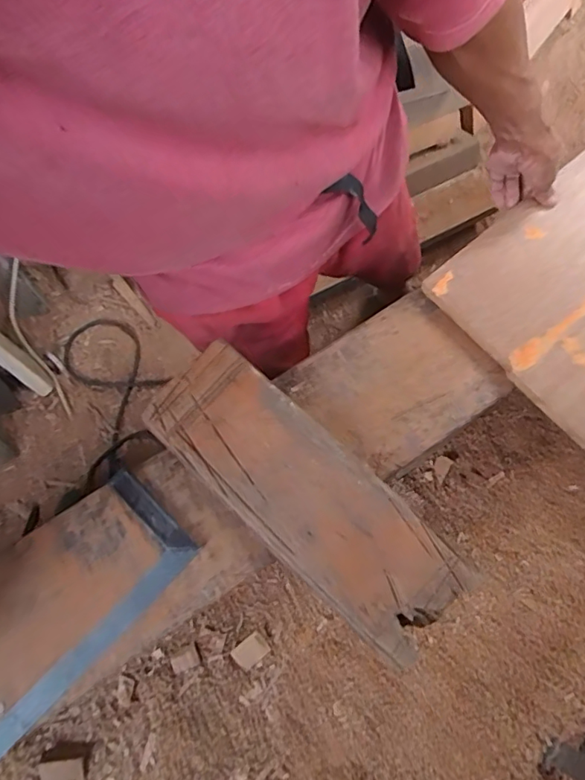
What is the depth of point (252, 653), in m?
0.745
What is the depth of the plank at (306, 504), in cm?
57.4
